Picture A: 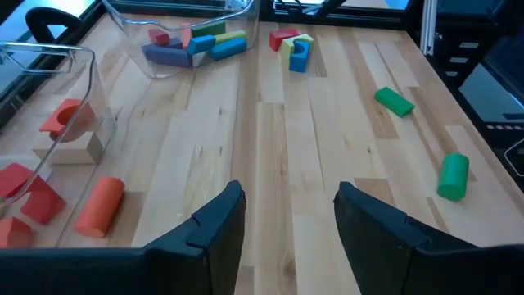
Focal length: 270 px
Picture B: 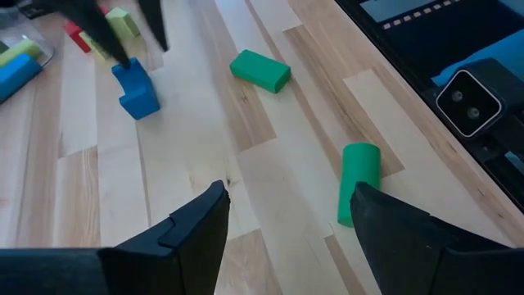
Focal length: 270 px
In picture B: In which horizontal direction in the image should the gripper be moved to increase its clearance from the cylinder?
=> left
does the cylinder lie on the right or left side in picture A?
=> left
